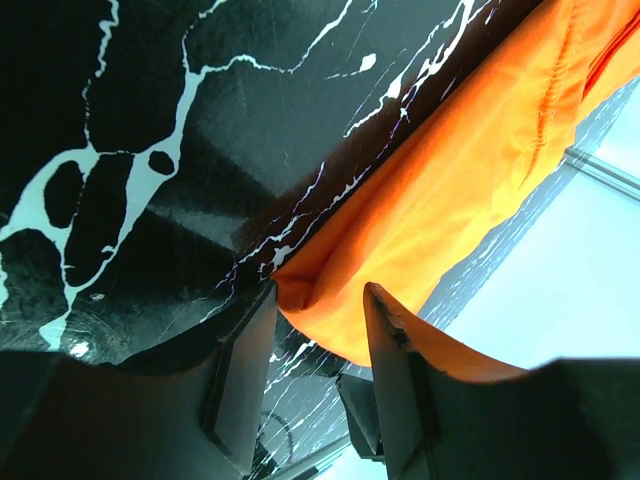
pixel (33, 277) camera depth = 80 millimeters
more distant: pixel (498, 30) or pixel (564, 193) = pixel (564, 193)
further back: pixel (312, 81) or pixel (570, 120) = pixel (570, 120)
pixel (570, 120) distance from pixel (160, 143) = 225 millimeters
